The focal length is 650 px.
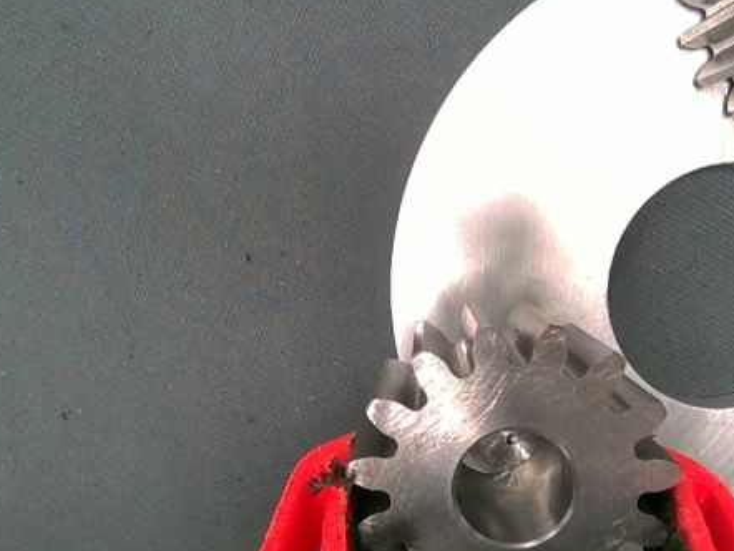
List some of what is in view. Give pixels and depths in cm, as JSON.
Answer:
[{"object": "smaller gear", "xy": [513, 550], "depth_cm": 7.7}, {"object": "round silver plate", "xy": [560, 151], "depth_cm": 12.7}]

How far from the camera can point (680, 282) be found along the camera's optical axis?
5.27 inches

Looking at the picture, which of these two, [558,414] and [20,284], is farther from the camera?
[20,284]

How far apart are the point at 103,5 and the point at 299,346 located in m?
0.077

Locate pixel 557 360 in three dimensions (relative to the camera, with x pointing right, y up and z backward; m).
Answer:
(0.023, -0.010, -0.075)

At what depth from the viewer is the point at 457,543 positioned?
0.078 metres

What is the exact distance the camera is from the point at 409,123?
13.3 cm

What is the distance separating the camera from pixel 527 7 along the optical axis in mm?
129

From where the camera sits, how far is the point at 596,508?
0.076 meters

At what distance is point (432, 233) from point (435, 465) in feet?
0.203

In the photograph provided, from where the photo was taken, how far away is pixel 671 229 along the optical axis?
0.133 metres

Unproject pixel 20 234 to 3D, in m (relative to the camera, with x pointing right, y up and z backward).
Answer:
(-0.070, 0.008, -0.139)

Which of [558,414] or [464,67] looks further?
[464,67]

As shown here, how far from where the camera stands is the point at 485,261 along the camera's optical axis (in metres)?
0.130

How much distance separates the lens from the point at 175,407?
142mm

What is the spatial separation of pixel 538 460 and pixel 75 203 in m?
0.105

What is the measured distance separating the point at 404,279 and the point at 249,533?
0.219 feet
